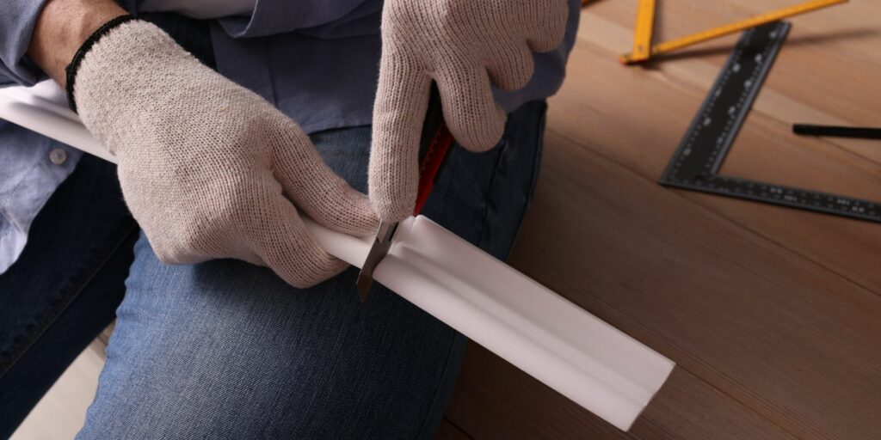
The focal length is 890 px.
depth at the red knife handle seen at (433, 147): 445 millimetres
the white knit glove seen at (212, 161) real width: 90 millimetres
